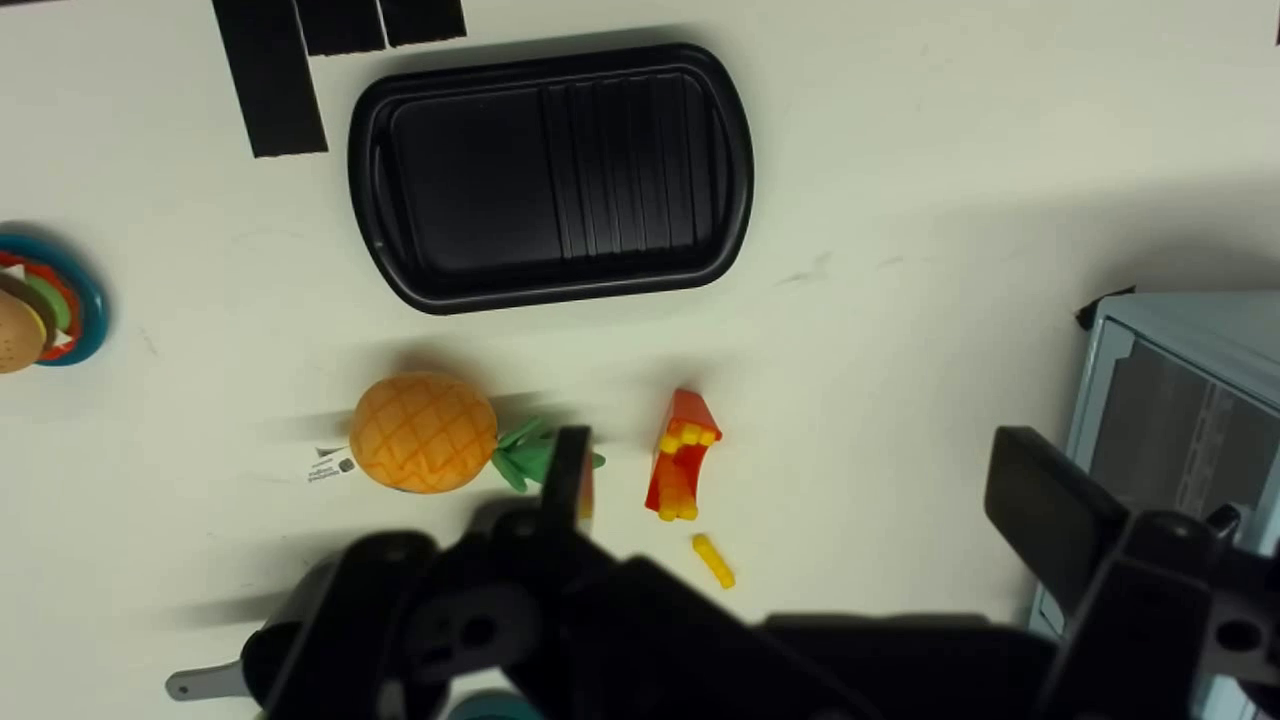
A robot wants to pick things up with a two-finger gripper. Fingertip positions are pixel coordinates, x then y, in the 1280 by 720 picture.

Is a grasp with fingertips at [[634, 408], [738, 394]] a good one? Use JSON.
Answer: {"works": false, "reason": "slips"}

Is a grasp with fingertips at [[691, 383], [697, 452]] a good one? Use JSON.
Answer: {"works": true}

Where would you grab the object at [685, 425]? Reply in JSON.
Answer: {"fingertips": [[672, 381], [702, 456]]}

